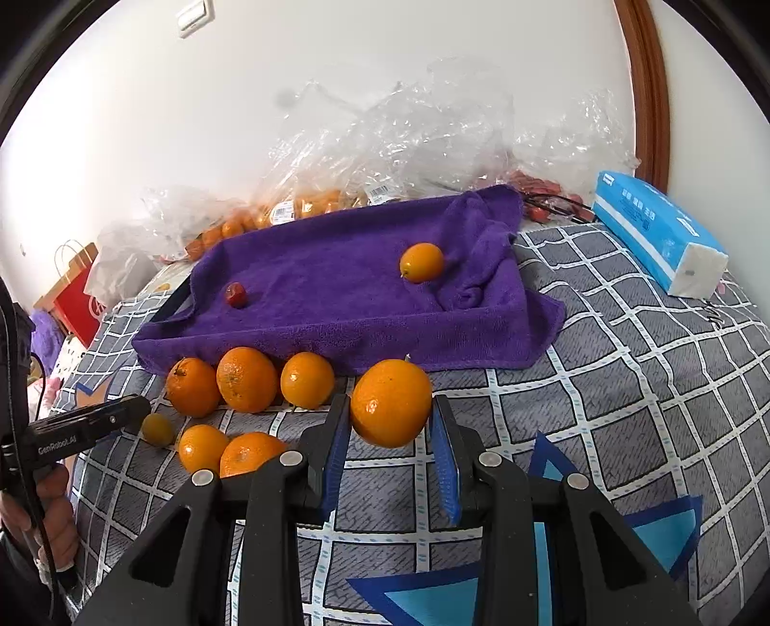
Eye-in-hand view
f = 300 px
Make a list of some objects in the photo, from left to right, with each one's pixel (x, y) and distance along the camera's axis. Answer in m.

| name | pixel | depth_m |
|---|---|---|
| small red fruit | [235, 294] | 0.255 |
| purple towel | [331, 286] | 0.261 |
| clear plastic bag | [448, 130] | 0.282 |
| small red fruit | [539, 215] | 0.303 |
| clear plastic bag | [568, 157] | 0.316 |

